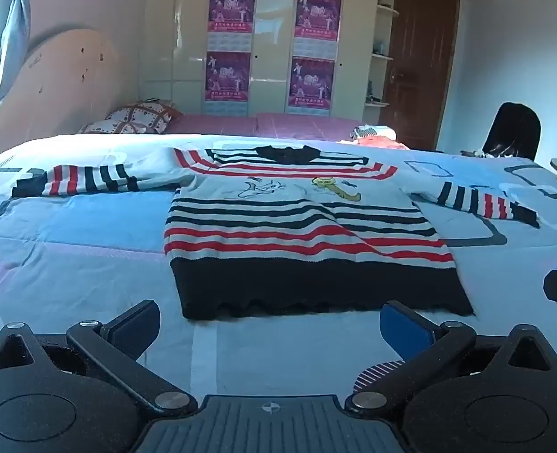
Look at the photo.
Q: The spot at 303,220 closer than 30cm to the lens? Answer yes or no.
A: no
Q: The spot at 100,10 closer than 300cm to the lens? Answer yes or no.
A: yes
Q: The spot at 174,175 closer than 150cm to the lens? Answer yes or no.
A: yes
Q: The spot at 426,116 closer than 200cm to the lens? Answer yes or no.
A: no
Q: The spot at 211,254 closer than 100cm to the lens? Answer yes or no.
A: yes
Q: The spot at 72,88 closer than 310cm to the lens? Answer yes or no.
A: yes
